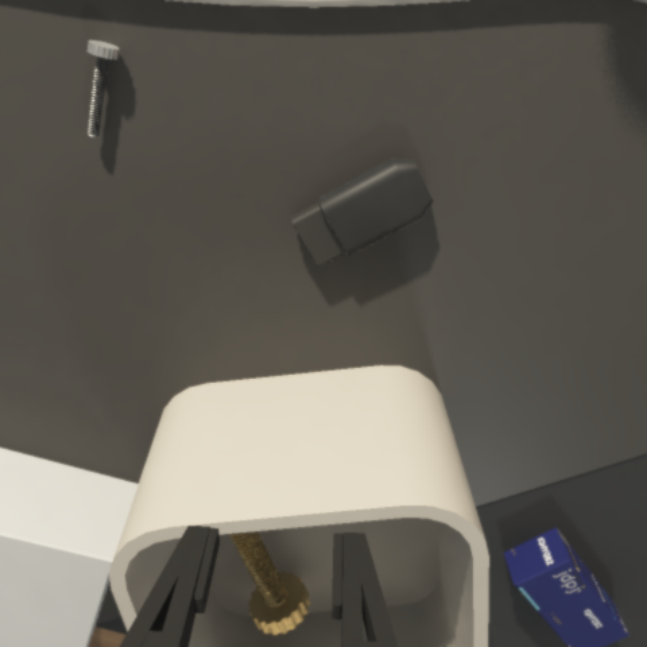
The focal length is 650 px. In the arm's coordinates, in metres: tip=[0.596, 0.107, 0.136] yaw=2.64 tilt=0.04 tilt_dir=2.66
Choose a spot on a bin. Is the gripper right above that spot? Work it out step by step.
Bin: at (306, 479)
Spot straight below the gripper: (293, 276)
Gap right in the image ≈ 0.006 m
Gap up in the image ≈ -0.045 m
Image right, in the arm's axes = (cos(yaw), sin(yaw)) = (cos(2.64), sin(2.64)) = (-0.877, 0.481)
Image up, in the arm's axes = (-sin(yaw), cos(yaw)) = (-0.481, -0.877)
Move = gap right × image right + gap up × image up = 0.006 × (-0.877, 0.481) + (-0.045) × (-0.481, -0.877) = (0.016, 0.042) m
New position = tip + move = (0.596, 0.107) + (0.016, 0.042) = (0.612, 0.149) m
Length of the move = √(0.016² + 0.042²) = 0.045 m
Lined up (within 0.02 m)? 0.045 ≥ 0.02, so no
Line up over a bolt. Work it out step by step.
Bolt: at (100, 78)
Spot straight below the gripper: (293, 276)
Gap right in the image ≈ -0.062 m
Gap up in the image ≈ 0.072 m
Image right, in the arm's axes = (cos(yaw), sin(yaw)) = (cos(2.64), sin(2.64)) = (-0.877, 0.481)
Image up, in the arm's axes = (-sin(yaw), cos(yaw)) = (-0.481, -0.877)
Move = gap right × image right + gap up × image up = -0.062 × (-0.877, 0.481) + 0.072 × (-0.481, -0.877) = (0.020, -0.093) m
New position = tip + move = (0.596, 0.107) + (0.020, -0.093) = (0.616, 0.014) m
Length of the move = √(0.020² + (-0.093)²) = 0.095 m
Lined up before the move (within 0.02 m)? 0.095 ≥ 0.02, so no
